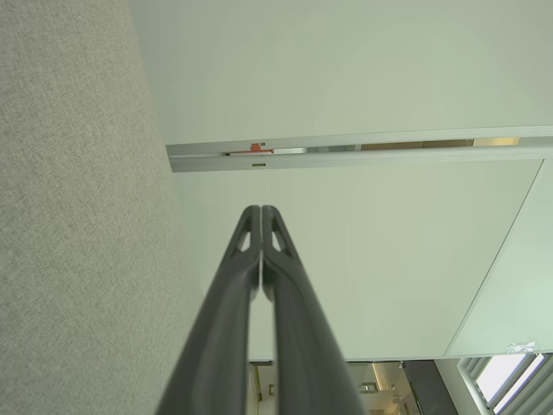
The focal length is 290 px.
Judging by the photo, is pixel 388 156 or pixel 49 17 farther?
pixel 388 156

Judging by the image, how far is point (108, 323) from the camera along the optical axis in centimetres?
23.6

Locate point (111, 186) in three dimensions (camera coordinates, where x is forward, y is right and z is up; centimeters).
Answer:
(24.6, -14.9, 1.9)

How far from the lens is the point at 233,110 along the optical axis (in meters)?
0.68

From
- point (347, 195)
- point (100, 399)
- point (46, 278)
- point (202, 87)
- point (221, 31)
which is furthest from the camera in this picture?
point (347, 195)

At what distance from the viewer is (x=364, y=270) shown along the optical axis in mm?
972

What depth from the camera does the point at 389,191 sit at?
806 mm

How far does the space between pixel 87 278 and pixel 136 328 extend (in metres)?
0.10

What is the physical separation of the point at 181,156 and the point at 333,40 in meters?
0.45

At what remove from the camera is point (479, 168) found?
2.561 ft

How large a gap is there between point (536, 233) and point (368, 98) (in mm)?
731

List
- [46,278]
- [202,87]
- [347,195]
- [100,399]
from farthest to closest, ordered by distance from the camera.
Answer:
1. [347,195]
2. [202,87]
3. [100,399]
4. [46,278]

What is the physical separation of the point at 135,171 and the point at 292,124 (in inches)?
18.89

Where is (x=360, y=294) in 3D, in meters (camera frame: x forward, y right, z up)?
(1.038, 0.290, -0.303)

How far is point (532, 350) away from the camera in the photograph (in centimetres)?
120.3

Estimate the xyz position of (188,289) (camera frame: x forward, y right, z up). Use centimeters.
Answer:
(46.2, -14.3, -13.4)

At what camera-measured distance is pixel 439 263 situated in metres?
0.96

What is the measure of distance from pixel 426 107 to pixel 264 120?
379 millimetres

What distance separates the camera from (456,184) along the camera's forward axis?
2.638 feet

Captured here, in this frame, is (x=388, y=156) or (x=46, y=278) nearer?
(x=46, y=278)

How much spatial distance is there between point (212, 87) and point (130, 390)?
595 millimetres

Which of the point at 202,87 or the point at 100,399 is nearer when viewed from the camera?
the point at 100,399

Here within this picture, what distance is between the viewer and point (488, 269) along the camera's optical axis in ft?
3.31
